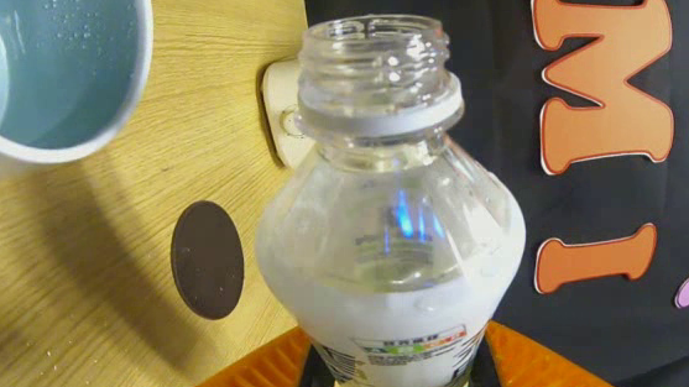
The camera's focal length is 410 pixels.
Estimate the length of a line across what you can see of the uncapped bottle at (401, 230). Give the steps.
Physical span ~ 5.8 cm
Edges: (273, 199), (520, 259)
Apparent span = sqrt((520 - 273)**2 + (259 - 199)**2) = 254 px
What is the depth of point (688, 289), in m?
0.792
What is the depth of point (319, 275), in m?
0.077
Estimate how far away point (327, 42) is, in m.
0.074
